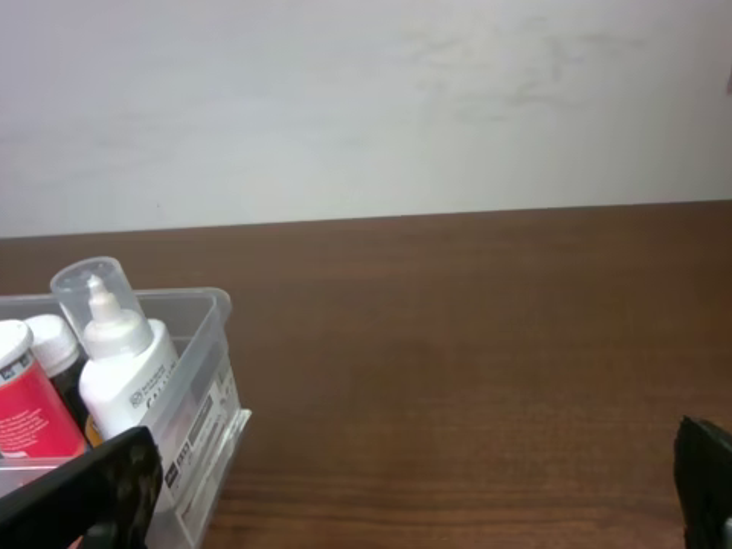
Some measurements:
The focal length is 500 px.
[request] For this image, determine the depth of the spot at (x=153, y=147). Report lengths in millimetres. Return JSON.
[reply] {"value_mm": 619}
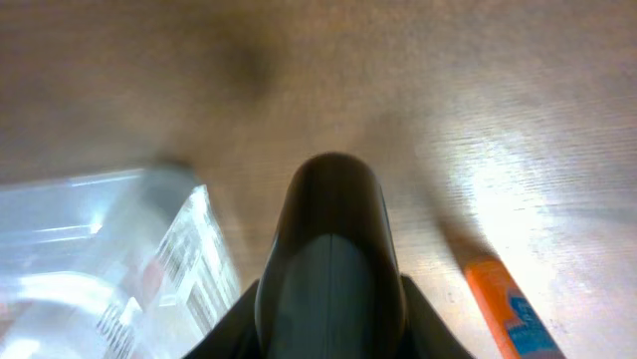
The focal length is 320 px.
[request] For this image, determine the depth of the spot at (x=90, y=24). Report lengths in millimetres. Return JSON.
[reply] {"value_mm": 155}
